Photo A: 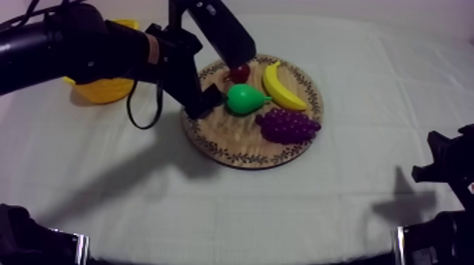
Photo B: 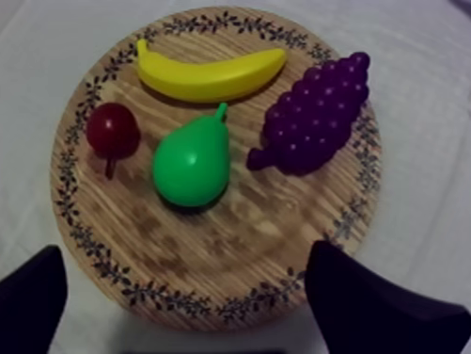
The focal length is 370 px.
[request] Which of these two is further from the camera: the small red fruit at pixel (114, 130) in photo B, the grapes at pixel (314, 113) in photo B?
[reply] The small red fruit is more distant.
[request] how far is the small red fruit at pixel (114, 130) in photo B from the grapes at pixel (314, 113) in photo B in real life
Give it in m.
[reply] Just about 0.177 m.
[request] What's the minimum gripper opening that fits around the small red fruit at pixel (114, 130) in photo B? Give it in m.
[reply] That'd be about 0.048 m.
